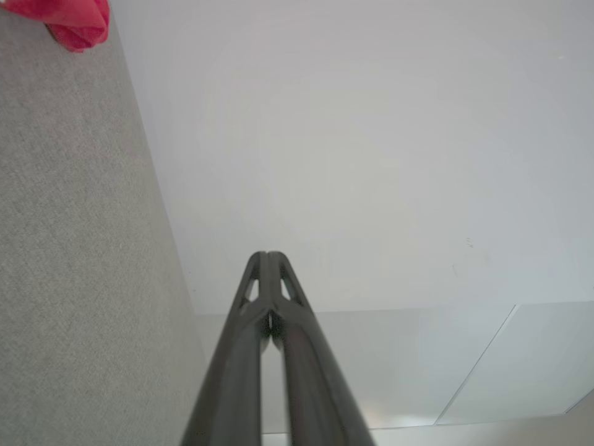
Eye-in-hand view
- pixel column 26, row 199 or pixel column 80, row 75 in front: pixel column 26, row 199
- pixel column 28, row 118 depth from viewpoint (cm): 17
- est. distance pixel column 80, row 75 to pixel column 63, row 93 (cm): 3
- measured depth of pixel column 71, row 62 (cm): 21
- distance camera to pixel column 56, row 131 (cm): 19
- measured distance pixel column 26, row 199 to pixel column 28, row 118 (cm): 5
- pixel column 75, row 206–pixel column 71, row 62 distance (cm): 11
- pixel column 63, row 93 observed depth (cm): 20
